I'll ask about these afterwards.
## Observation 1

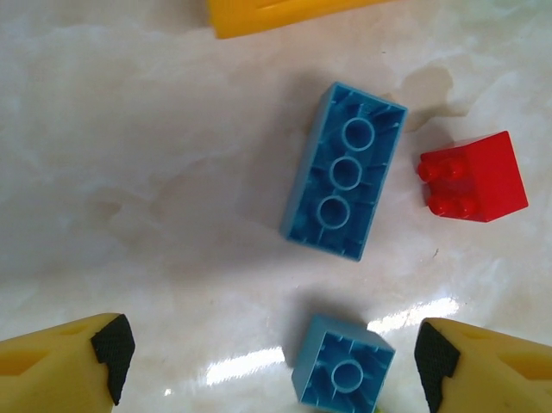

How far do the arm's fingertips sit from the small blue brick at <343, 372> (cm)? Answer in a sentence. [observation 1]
Measured from the fingertips, the small blue brick at <343, 372> is 6.5 cm away.

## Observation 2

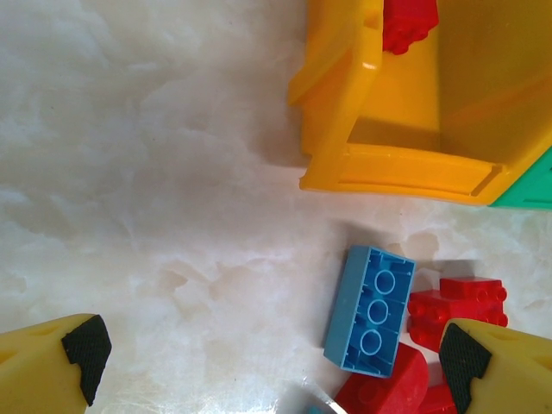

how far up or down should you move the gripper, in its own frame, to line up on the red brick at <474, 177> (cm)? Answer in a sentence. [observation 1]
In the gripper's frame, the red brick at <474, 177> sits relative to its pointing line, up or down, at 2.6 cm up.

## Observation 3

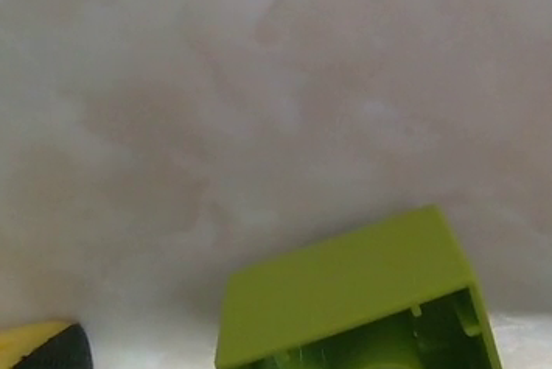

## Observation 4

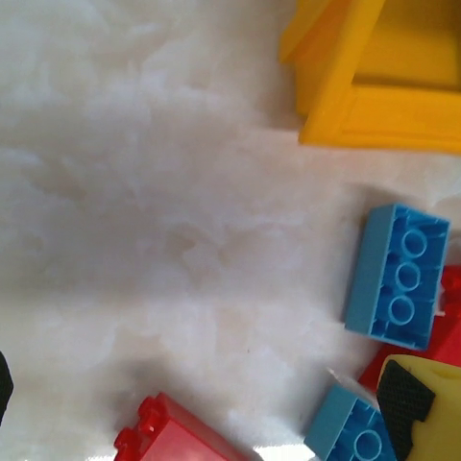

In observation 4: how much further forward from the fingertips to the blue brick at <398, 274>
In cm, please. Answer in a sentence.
The along-axis distance from the fingertips to the blue brick at <398, 274> works out to 8.0 cm.

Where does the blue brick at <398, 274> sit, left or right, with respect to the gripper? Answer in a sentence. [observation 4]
With the gripper as reference, the blue brick at <398, 274> sits to the right.

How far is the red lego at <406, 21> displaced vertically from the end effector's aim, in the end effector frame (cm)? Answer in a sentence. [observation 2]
On the wrist cam picture, the red lego at <406, 21> is away from where the fingers aim, vertically, by 8.4 cm up.

